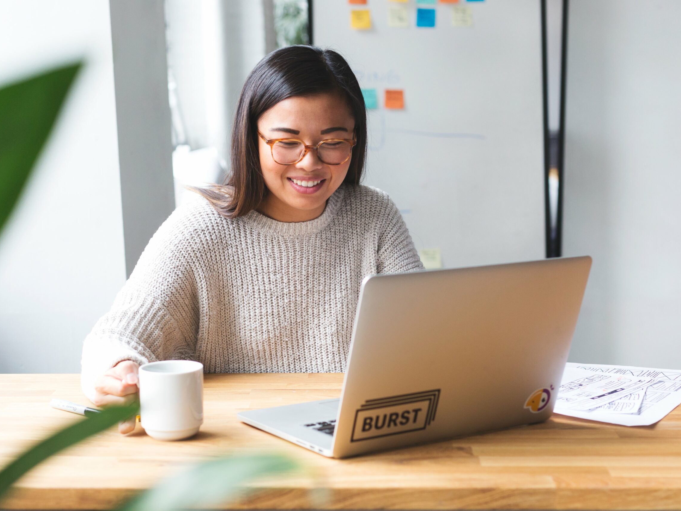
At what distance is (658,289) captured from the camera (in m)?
2.56

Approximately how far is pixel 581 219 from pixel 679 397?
5.36 ft

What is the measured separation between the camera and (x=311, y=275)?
4.80 ft

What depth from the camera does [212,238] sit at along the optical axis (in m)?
1.38

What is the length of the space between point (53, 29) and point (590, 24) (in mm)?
1861

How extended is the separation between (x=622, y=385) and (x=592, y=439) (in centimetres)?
30

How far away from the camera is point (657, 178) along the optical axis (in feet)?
8.24

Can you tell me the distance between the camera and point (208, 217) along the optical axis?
139 centimetres

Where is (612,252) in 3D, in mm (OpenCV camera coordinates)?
(1056, -12, 2562)

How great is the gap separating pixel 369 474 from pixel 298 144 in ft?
2.54

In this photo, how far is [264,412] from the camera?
92 centimetres

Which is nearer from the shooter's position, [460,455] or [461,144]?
[460,455]

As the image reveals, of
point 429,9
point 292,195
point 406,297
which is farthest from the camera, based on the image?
point 429,9

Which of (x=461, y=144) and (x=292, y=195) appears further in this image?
(x=461, y=144)

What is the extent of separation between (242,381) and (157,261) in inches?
12.6

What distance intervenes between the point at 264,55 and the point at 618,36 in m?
1.37

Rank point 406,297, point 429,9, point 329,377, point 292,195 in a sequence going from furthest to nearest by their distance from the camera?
point 429,9, point 292,195, point 329,377, point 406,297

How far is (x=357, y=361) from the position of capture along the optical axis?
0.70 m

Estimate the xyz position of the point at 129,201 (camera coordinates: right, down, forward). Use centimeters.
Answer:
(-62, -16, 195)

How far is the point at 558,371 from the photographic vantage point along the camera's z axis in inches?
34.4

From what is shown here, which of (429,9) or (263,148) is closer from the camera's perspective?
(263,148)

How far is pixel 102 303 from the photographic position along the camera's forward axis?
76.4 inches

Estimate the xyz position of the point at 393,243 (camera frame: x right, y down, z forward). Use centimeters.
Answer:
(12, -3, 154)
